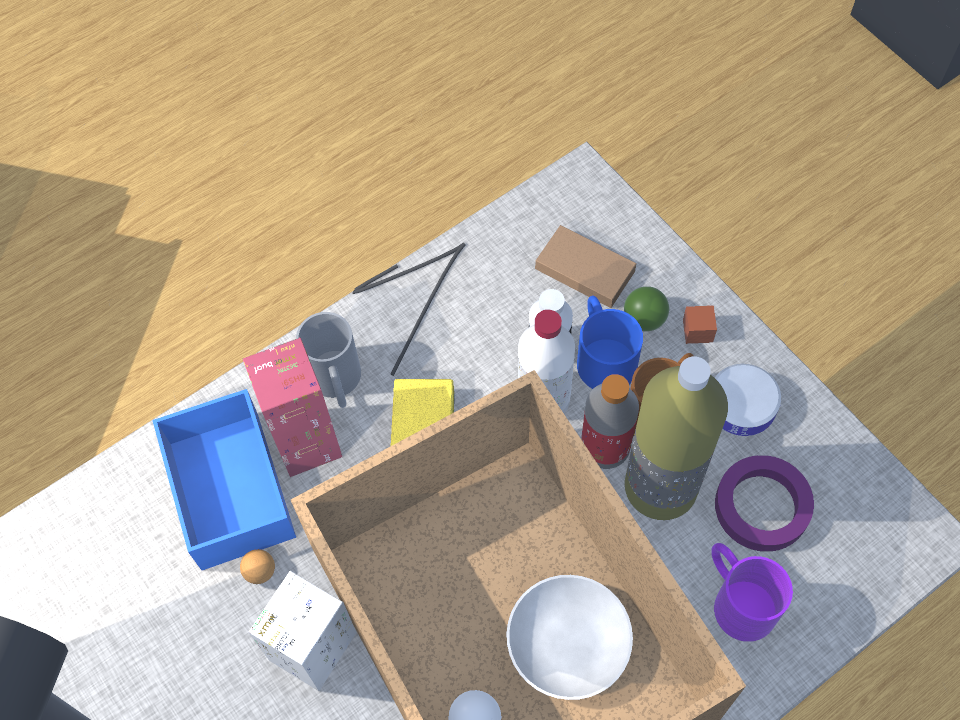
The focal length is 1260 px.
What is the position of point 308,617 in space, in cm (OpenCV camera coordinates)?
(-17.9, 26.9, 131.0)

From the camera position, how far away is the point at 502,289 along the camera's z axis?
5.344 ft

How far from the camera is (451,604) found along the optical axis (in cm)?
144.0

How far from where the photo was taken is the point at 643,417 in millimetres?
1300

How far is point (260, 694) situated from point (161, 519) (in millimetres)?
247

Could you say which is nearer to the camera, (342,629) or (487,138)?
(342,629)

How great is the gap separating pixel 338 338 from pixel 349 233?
106.8 centimetres

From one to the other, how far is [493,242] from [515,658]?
55.9cm

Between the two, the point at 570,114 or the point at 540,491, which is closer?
the point at 540,491

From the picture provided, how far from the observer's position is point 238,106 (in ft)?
9.02

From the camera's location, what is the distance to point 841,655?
140.7 cm

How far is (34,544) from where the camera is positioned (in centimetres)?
148.7

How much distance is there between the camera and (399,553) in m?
1.47

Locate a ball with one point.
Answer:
[257, 566]

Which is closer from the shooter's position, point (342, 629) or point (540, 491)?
point (342, 629)

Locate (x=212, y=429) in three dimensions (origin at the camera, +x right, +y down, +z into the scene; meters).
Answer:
(-0.329, 0.085, 1.543)

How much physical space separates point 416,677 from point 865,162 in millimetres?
1706

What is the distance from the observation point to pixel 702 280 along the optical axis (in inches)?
64.09
